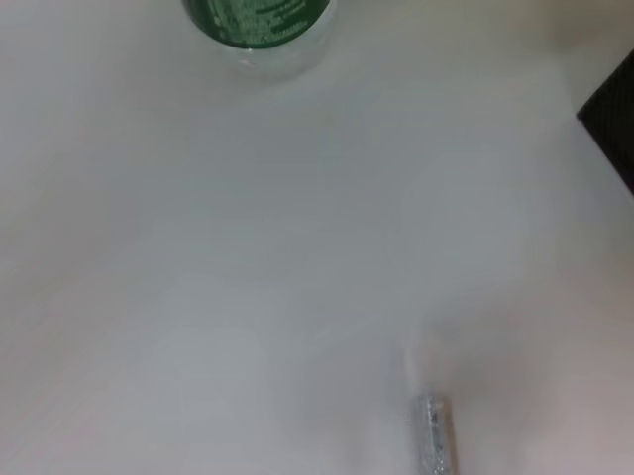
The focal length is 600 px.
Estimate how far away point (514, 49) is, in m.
0.247
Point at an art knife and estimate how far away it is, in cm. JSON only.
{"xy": [436, 433], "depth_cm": 21.0}
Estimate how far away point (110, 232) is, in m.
0.239
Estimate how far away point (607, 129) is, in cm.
22.5
